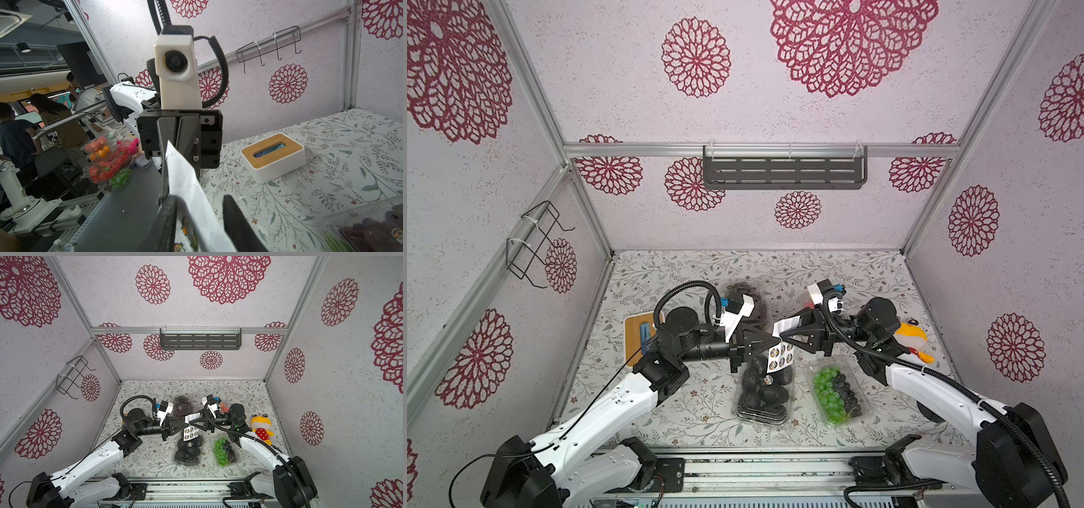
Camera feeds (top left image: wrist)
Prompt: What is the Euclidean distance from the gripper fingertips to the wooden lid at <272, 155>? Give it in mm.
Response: 443 mm

